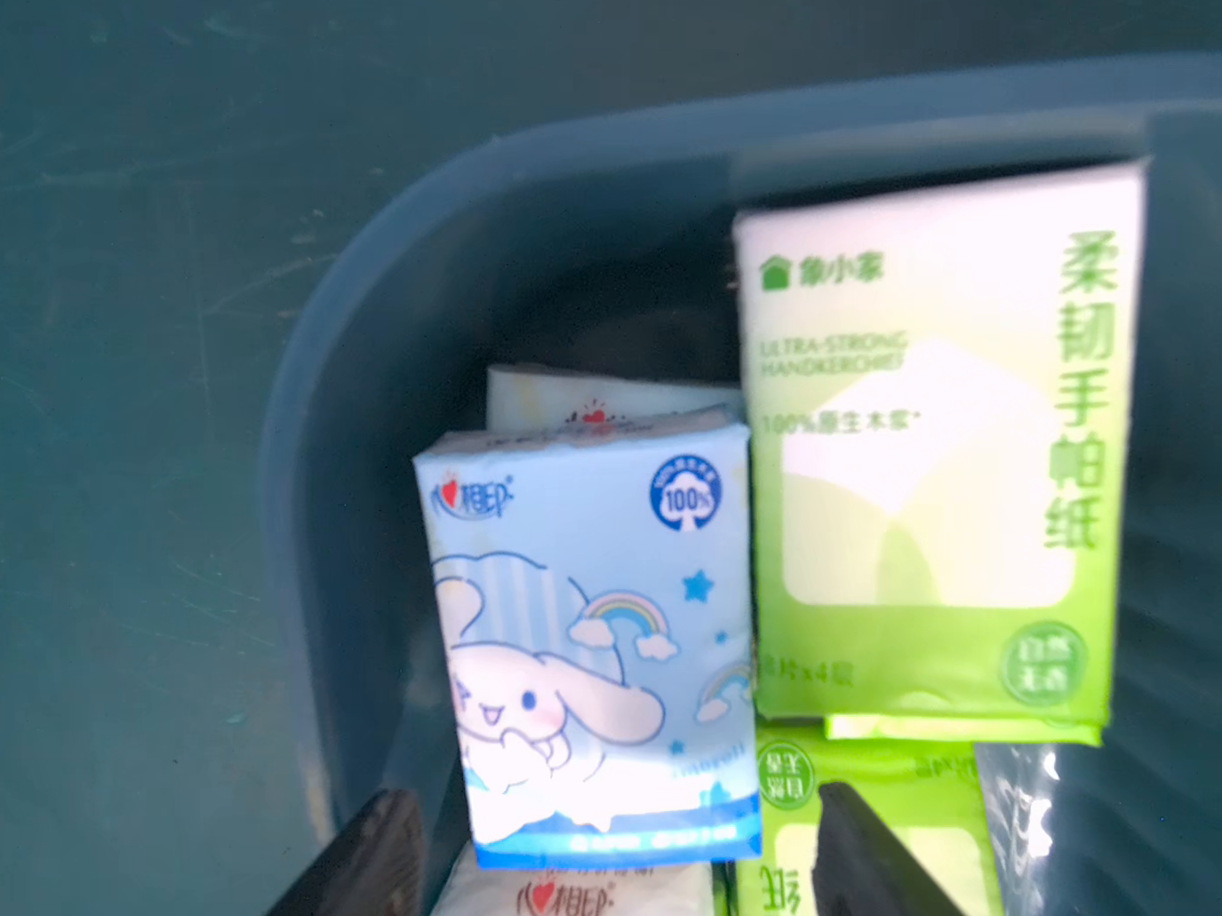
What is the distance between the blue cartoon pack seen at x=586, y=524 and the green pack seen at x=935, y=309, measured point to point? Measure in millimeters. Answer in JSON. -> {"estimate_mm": 59}
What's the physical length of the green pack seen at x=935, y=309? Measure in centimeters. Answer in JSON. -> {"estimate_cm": 7.5}
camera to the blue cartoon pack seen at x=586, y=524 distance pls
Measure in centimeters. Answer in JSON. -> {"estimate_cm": 9.7}
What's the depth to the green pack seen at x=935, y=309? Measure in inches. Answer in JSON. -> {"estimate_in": 3.3}
